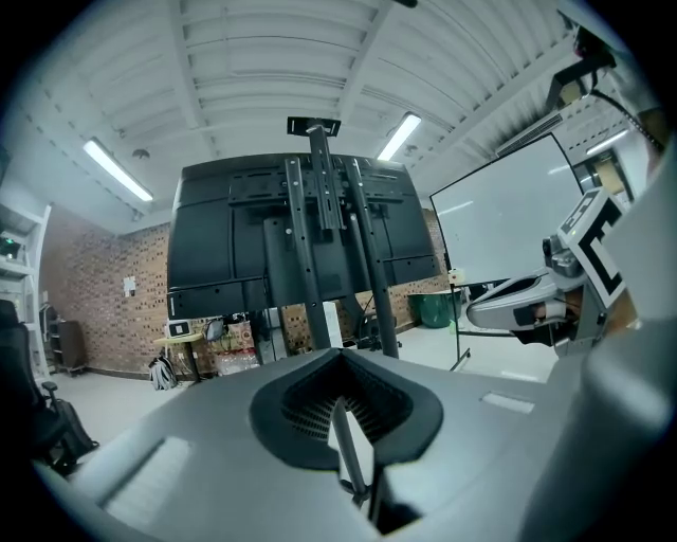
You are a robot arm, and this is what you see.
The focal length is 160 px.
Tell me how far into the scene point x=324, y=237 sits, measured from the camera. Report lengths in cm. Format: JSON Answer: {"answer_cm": 54.8}
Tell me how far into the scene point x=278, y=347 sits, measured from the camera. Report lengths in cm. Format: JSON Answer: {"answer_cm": 172.3}
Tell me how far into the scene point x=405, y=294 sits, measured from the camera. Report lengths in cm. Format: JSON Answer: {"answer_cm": 282.4}
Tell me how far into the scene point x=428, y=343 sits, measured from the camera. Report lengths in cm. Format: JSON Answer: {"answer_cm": 194.4}
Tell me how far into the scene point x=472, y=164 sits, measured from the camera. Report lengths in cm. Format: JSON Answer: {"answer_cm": 225.1}
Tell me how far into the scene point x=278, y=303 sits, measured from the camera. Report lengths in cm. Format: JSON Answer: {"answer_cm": 47.3}
